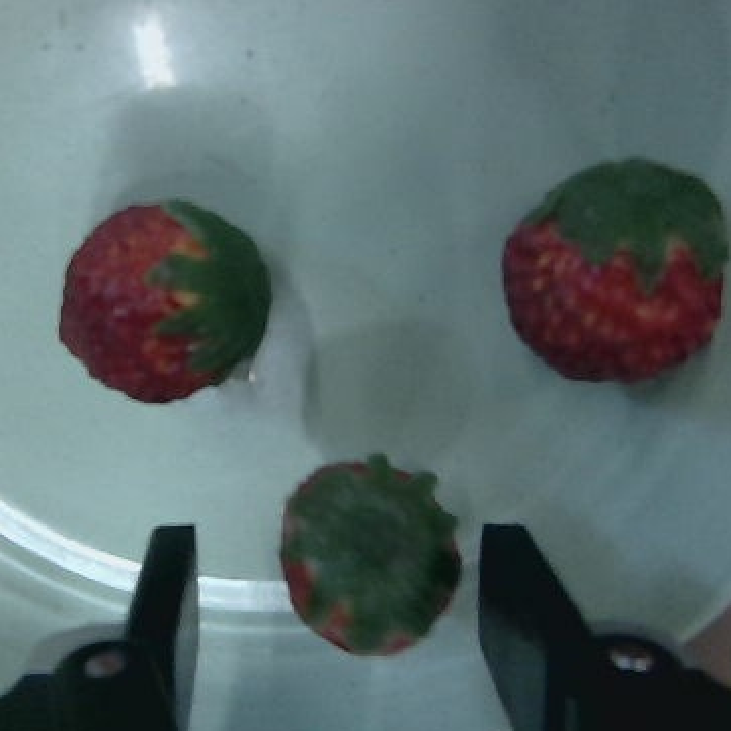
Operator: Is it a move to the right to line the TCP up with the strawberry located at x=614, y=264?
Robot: yes
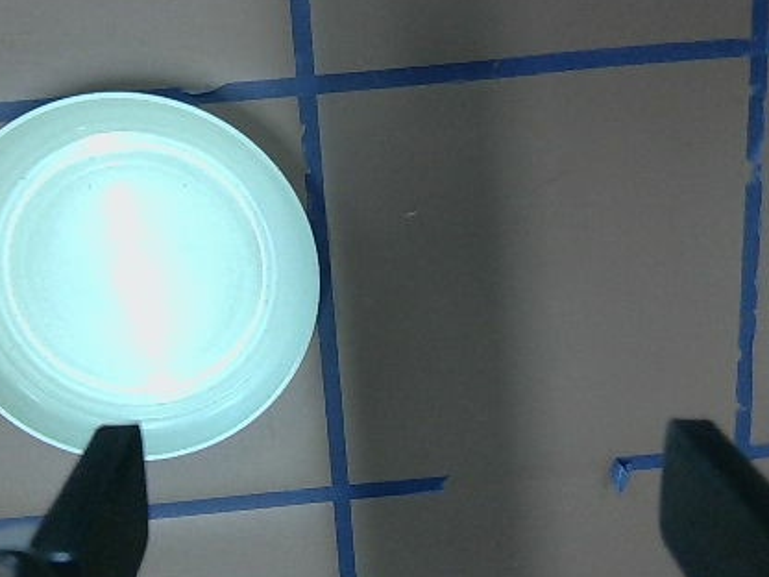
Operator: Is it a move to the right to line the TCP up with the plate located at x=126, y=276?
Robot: no
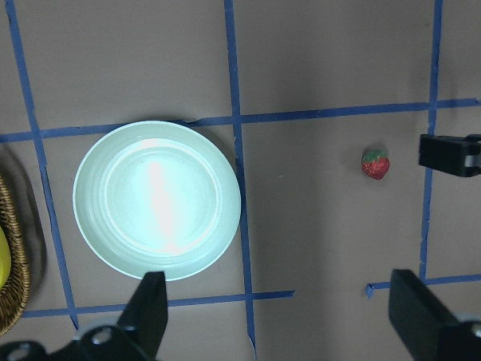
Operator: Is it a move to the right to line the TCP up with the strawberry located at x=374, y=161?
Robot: yes
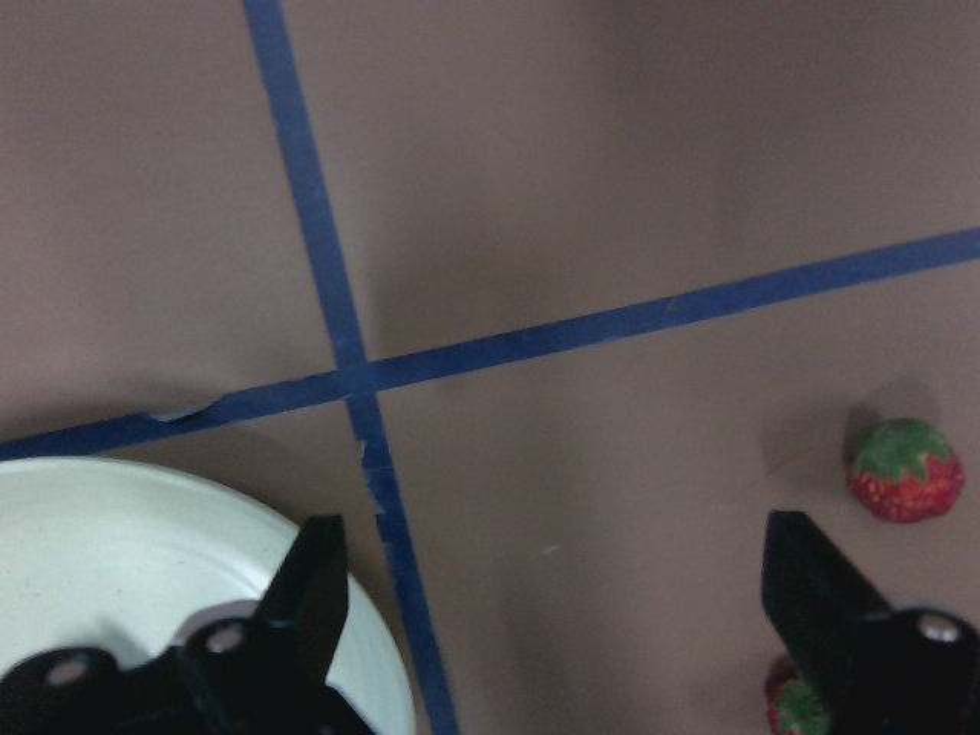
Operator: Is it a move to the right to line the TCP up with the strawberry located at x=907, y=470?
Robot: yes
